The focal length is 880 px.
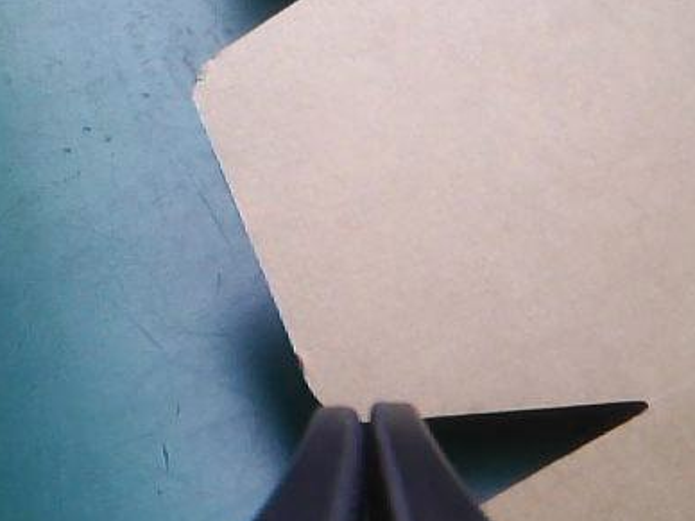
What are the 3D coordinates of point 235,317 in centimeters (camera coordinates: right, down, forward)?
(-4.1, 2.1, 32.5)

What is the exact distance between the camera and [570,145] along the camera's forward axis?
267mm

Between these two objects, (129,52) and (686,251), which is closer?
(686,251)

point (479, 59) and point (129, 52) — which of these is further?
point (129, 52)

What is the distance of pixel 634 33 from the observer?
0.281m

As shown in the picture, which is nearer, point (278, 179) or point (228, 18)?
point (278, 179)

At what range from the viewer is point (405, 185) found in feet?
0.869

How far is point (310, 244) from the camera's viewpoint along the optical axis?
0.854 ft

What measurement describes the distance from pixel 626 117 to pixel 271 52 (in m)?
0.113

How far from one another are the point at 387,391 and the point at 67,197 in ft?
0.563

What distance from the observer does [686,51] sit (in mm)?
277

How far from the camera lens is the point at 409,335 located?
24.7 cm

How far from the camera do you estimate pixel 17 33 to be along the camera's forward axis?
39.3 centimetres

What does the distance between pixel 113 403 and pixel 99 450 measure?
0.054 ft

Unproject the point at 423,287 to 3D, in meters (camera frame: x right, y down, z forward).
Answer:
(0.022, 0.008, 0.252)

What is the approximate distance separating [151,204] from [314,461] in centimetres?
26.5

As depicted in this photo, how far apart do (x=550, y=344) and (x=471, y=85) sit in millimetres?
87

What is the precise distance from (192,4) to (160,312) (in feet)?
0.542

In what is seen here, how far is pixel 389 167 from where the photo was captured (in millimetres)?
268

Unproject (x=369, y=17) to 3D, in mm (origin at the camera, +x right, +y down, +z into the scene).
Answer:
(7, -80, 289)

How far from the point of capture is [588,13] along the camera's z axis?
286mm
